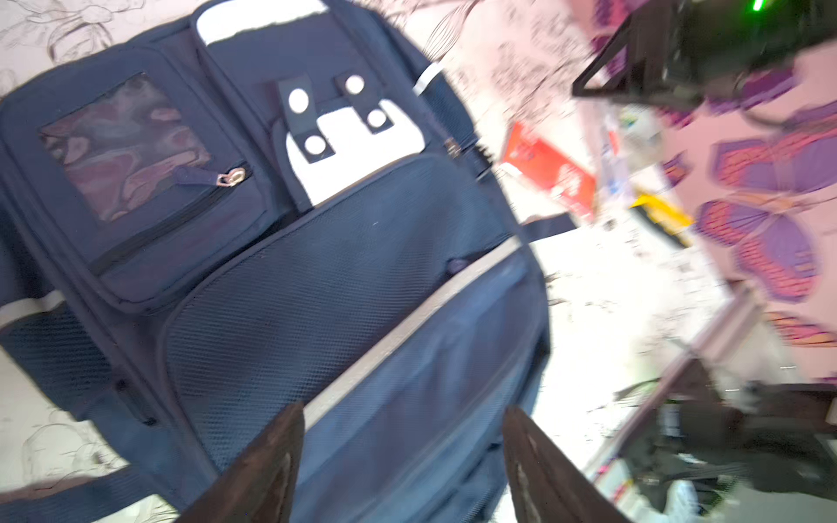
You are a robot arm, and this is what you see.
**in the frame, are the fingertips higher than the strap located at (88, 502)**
Yes

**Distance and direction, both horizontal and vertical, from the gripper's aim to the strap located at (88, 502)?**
Left 21.2 cm; down 14.3 cm

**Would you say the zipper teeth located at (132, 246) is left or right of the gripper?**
Left

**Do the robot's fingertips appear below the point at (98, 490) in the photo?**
No

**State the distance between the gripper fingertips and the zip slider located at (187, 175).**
Approximately 21.4 cm

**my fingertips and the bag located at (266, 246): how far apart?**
Approximately 15.1 cm

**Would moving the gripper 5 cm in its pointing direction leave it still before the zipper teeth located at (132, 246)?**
Yes

